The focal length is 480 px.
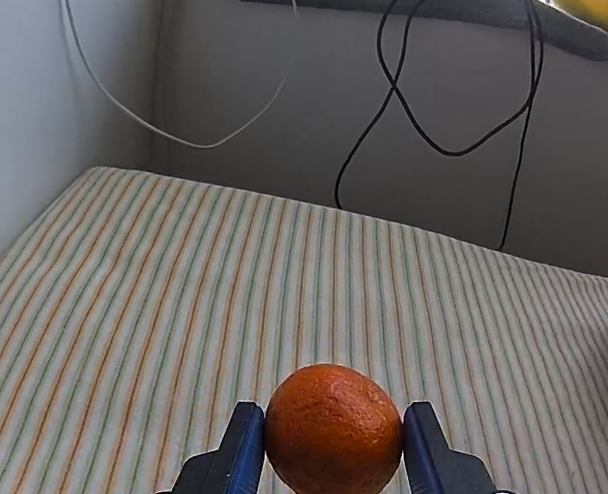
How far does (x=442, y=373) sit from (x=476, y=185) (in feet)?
1.102

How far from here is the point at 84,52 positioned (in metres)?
0.296

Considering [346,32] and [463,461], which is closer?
[463,461]

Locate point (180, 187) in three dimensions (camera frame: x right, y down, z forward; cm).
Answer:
(-8.5, -4.2, 32.0)

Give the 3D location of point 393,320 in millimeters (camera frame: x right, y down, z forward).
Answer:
(49, 41, 257)

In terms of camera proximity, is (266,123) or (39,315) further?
(266,123)

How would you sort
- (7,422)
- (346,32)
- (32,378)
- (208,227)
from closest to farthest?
(7,422) < (32,378) < (208,227) < (346,32)

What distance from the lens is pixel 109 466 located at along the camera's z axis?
160 mm

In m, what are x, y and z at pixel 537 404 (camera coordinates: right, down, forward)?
(0.126, 0.083, 0.225)

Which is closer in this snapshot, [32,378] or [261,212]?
[32,378]

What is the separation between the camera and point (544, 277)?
0.326m

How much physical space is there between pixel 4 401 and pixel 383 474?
164 millimetres

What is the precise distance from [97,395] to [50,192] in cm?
17.3

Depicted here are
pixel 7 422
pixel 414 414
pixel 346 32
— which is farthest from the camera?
pixel 346 32

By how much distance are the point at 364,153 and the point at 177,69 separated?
0.217 metres

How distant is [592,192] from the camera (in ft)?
1.651

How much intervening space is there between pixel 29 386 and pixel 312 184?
38.9 centimetres

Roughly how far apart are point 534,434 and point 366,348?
0.328ft

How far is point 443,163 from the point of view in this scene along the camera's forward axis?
19.70 inches

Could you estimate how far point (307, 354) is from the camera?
22.7 centimetres

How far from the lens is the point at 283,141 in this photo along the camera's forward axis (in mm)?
495

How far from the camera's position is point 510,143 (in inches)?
18.92

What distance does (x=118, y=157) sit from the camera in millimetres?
409
